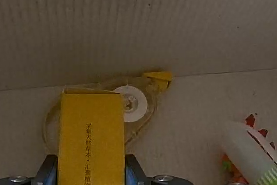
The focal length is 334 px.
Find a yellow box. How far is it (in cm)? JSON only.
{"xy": [91, 160], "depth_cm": 13.5}
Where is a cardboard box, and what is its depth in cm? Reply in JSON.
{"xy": [137, 19], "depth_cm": 16.6}
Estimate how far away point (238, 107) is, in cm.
21.3
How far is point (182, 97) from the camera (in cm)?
21.5
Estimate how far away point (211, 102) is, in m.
0.214
